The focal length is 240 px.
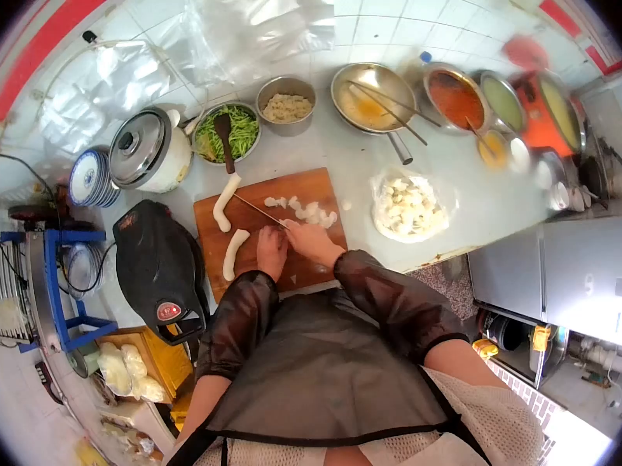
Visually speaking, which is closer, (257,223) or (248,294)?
(248,294)

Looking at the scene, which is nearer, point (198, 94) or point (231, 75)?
point (231, 75)

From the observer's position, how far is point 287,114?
613 millimetres

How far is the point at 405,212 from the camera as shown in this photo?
0.627 m

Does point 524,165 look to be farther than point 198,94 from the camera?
Yes

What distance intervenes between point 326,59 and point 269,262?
1.825 feet

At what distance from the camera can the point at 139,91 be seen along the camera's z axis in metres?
0.343

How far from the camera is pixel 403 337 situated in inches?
13.42

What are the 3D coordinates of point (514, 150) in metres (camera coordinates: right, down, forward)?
(0.768, -0.319, 0.615)

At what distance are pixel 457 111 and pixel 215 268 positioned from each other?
2.788 feet

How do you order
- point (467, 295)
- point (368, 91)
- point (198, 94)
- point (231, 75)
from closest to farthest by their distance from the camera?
1. point (231, 75)
2. point (198, 94)
3. point (368, 91)
4. point (467, 295)

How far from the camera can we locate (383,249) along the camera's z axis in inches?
25.64

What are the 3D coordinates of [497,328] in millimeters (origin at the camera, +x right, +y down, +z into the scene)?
(1252, 628, 1137)

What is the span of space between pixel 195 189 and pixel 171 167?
115 mm

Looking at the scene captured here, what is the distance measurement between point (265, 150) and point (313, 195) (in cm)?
19.9

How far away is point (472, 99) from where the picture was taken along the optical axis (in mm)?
562

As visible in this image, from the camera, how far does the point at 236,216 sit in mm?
601

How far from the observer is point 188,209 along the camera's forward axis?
0.634 metres

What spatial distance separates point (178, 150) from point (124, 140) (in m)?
0.163

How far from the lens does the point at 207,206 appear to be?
24.10 inches

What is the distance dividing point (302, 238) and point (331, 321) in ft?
0.706

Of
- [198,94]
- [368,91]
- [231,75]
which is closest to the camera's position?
[231,75]

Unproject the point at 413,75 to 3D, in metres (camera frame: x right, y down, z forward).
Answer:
(0.305, -0.470, 0.548)
